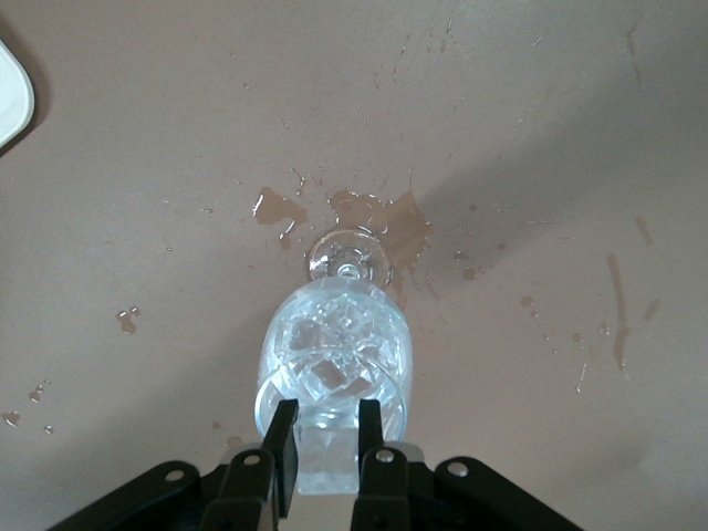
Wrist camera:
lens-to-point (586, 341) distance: 37.7 cm
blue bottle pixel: not in frame
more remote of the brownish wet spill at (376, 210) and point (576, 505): point (576, 505)
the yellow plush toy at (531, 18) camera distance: not visible
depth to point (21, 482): 45.0 cm
